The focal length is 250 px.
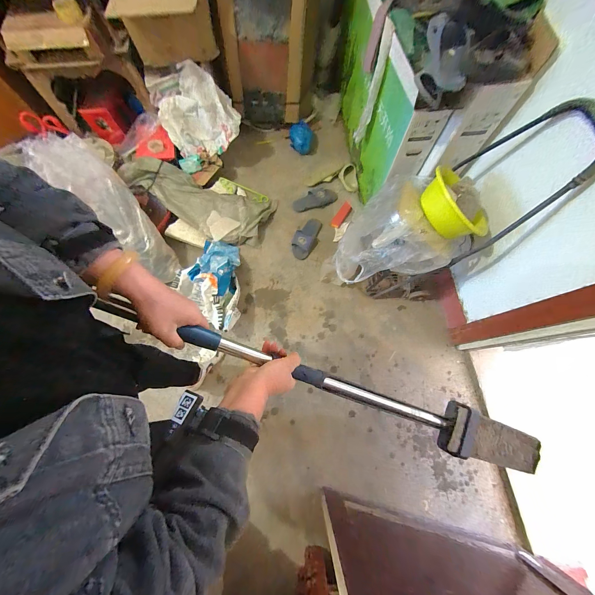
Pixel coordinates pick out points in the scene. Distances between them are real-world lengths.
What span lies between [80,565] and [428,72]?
1.16 m

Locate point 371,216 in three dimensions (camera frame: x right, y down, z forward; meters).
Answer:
(0.313, -0.344, 1.075)

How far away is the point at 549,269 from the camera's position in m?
0.85

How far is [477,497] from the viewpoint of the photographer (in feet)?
3.89

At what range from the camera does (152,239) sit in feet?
4.45

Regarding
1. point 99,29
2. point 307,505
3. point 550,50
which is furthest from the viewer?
point 99,29

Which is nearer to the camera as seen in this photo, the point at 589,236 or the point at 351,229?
the point at 589,236

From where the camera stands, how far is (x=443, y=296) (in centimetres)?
133.1

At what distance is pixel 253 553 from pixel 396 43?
206.7cm

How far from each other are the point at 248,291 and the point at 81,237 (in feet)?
3.72

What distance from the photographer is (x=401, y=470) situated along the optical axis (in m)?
1.19

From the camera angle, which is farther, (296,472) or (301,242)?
(301,242)

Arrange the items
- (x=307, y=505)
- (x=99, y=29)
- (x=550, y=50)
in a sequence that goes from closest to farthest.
(x=550, y=50) → (x=307, y=505) → (x=99, y=29)

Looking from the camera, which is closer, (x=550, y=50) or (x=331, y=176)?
(x=550, y=50)

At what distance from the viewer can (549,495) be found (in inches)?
48.99

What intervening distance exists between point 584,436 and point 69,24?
3.24 m

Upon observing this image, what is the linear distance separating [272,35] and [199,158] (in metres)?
0.77

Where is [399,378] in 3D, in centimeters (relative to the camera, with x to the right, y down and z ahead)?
(51.5, 41.0, 128.6)

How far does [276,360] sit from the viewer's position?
445 mm

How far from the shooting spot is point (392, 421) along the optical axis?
49.10 inches

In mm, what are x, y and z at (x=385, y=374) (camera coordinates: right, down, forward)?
(446, 388, 1290)

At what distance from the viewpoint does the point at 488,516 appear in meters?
1.16

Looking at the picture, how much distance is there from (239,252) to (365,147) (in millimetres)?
876
